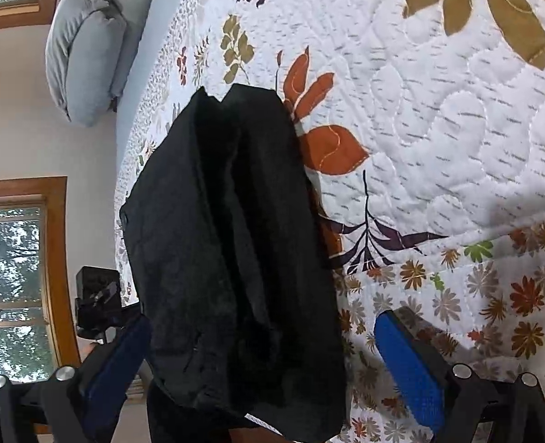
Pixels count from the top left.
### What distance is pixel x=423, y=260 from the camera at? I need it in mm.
The depth is 110 mm.

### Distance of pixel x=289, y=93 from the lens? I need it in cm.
Around 17.6 cm.

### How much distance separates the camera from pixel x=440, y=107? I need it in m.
0.097 m, roughly.

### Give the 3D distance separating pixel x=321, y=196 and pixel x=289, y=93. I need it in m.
Close to 0.077 m.

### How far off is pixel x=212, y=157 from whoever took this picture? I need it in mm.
137 mm.

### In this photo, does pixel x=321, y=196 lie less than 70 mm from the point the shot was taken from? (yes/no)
no

